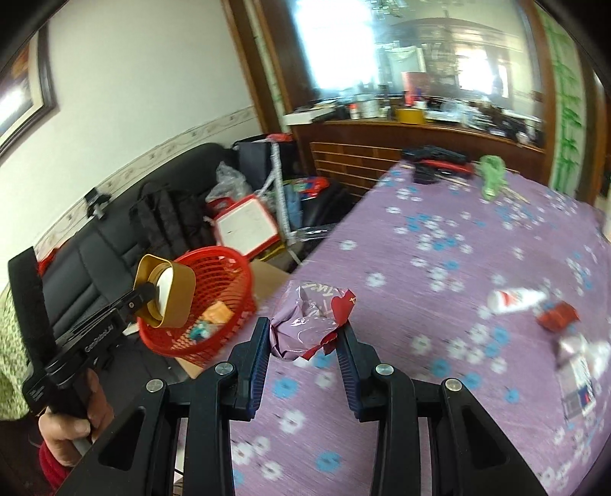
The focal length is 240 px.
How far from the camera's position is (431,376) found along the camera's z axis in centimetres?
19.4

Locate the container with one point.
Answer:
[166, 294]

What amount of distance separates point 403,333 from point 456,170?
0.47 m

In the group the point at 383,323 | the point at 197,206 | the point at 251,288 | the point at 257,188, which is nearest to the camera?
the point at 383,323

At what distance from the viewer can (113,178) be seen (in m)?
0.91

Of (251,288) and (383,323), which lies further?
(251,288)

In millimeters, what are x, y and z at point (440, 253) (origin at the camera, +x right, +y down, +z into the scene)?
(214, -14, 314)

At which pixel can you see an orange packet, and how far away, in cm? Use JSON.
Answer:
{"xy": [217, 314], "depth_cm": 43.1}

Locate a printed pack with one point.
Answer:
(581, 374)

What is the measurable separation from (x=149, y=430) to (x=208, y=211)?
3.557 feet

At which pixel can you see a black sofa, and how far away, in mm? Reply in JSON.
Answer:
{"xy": [115, 252], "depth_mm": 832}

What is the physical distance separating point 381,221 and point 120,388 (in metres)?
1.04

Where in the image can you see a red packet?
(558,319)

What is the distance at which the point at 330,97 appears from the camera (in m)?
1.02

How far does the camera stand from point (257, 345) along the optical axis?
9.0cm

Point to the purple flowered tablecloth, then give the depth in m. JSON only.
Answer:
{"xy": [439, 248], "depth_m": 0.323}

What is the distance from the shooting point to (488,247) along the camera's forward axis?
11.58 inches

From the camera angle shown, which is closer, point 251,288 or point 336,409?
point 336,409

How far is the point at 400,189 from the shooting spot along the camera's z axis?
474 millimetres

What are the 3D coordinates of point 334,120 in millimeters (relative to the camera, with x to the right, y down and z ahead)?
(152, -649, 916)

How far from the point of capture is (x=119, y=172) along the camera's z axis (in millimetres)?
920

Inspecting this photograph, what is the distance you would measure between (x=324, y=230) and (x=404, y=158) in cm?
41.4

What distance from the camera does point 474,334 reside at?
210 mm
